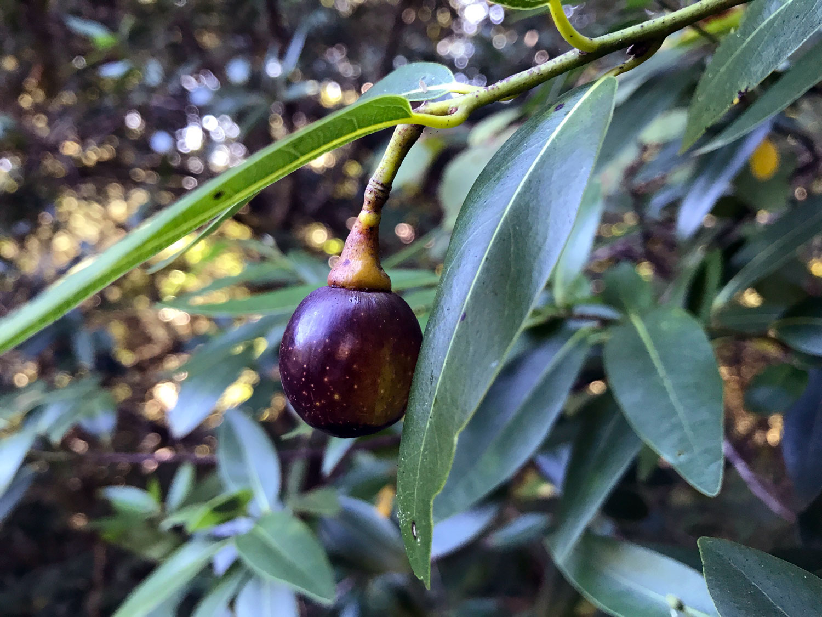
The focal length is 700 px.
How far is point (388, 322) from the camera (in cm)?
10.4
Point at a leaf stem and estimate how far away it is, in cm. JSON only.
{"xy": [637, 56], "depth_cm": 10.4}
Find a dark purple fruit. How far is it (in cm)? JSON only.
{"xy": [350, 360], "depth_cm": 10.2}
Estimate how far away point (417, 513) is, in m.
0.09
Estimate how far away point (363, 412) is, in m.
0.10
